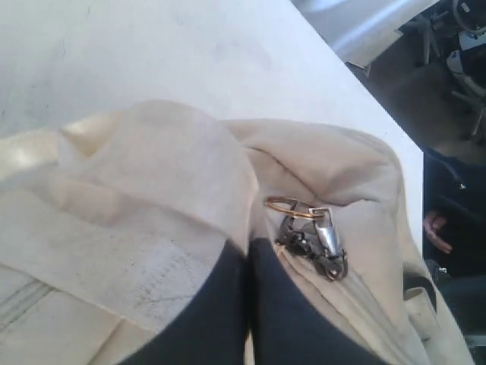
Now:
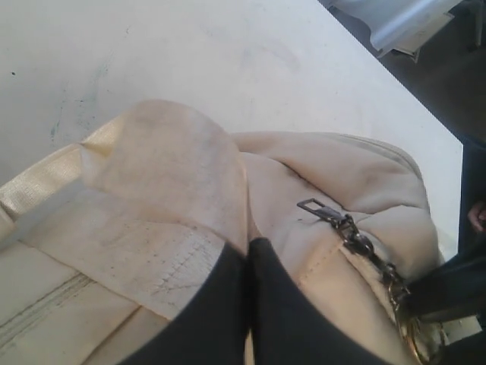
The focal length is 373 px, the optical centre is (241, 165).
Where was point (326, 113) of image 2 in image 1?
[297, 115]
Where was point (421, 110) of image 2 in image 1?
[386, 116]
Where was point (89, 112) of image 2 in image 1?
[42, 100]
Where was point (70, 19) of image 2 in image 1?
out of view
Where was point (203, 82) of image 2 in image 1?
[172, 75]
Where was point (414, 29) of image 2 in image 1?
[368, 43]
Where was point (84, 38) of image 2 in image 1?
[38, 18]
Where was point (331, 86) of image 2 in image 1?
[302, 88]
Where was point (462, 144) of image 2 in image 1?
[421, 152]
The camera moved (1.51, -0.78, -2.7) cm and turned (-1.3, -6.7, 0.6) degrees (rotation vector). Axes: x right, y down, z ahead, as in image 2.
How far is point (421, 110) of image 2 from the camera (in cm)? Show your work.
Match in image 1: (386, 116)
Lens distortion: small
Without the rotation = (386, 116) rotated by (1.3, 6.7, -0.6) degrees = (439, 103)
Parallax in x = 439 - 421 = 18 px
Pixels from centre = 439 - 241 = 198 px
Depth = (focal length * move right - pixels from centre * move ahead) / parallax = (373 * 1.51 - 198 * (-2.7)) / 18 = (563.23 - (-534.6)) / 18 = 1097.83 / 18 = 61.0 cm
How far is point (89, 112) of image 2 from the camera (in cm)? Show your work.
Match in image 1: (42, 100)
Lens distortion: small
Without the rotation = (42, 100) rotated by (1.3, 6.7, -0.6) degrees = (94, 97)
Parallax in y = 97 - 112 = -15 px
Pixels from centre = 97 - 165 = -68 px
Depth = (focal length * move down - pixels from centre * move ahead) / parallax = (373 * (-0.78) - (-68) * (-2.7)) / (-15) = (-290.94 - 183.6) / (-15) = -474.54 / (-15) = 31.6 cm
